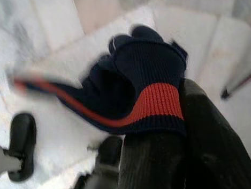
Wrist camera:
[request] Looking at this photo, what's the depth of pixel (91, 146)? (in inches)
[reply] 26.1 inches.
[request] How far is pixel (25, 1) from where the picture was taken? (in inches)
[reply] 26.0 inches.
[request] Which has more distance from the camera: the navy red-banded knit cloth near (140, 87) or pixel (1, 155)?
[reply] Pixel (1, 155).
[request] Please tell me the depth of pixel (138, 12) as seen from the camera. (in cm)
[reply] 68.2 centimeters.
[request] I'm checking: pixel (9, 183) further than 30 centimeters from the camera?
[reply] Yes.
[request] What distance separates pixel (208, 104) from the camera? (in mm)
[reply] 66 millimeters.
